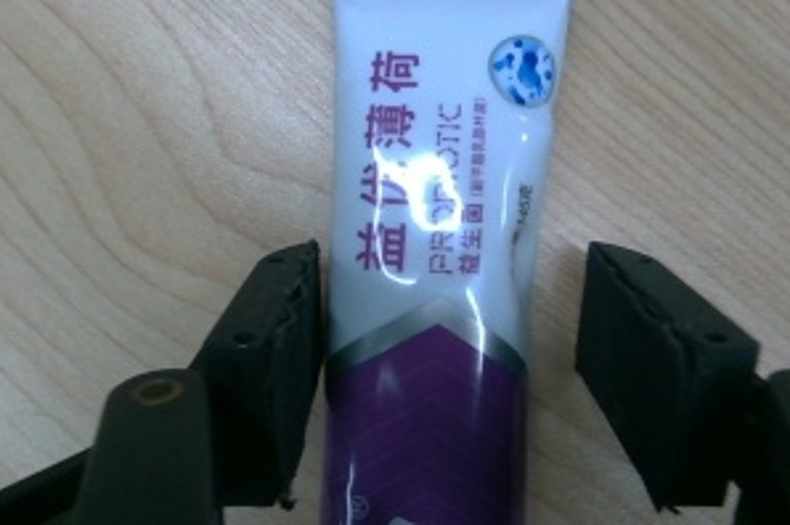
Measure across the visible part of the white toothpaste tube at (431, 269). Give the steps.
True size ≈ 3.3 cm
Edge pixels: (332, 268), (531, 272)
Size in pixels = √((531 − 332)² + (272 − 268)²) = 199 px
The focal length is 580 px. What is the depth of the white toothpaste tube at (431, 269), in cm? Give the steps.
Distance from the camera = focal length × true size ÷ size in pixels = 580 × 3.3 ÷ 199 = 9.6 cm
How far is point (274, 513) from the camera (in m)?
0.108
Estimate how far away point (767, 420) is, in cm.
6.1
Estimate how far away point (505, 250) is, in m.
0.094
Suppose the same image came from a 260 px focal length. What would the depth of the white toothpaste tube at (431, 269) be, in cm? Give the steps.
Distance from the camera = focal length × true size ÷ size in pixels = 260 × 3.3 ÷ 199 = 4.3 cm
